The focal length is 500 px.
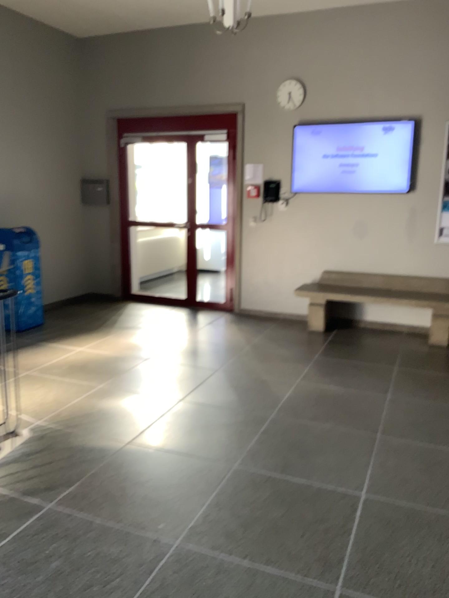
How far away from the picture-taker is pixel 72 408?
136 inches

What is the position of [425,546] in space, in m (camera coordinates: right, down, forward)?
(0.86, 1.07, 2.17)

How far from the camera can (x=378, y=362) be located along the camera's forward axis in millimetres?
4551

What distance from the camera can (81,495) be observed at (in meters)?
2.50

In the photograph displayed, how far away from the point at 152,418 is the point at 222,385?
0.75 m

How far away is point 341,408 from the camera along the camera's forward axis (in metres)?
3.55

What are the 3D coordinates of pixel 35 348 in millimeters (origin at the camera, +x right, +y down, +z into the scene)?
(-1758, 470, 4660)

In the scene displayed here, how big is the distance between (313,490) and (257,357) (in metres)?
2.09

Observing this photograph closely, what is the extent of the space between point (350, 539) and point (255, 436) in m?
1.00

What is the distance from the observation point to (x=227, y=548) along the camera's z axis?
2131mm

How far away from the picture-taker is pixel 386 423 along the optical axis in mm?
3334

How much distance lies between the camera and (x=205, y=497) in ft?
8.18

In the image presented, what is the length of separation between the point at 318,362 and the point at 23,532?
2896 mm

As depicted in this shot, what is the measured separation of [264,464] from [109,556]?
1.00 metres

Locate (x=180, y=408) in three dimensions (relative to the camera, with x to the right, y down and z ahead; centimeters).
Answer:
(-31, 77, 350)

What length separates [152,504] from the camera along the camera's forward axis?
7.99 ft

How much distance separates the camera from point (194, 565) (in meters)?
2.04
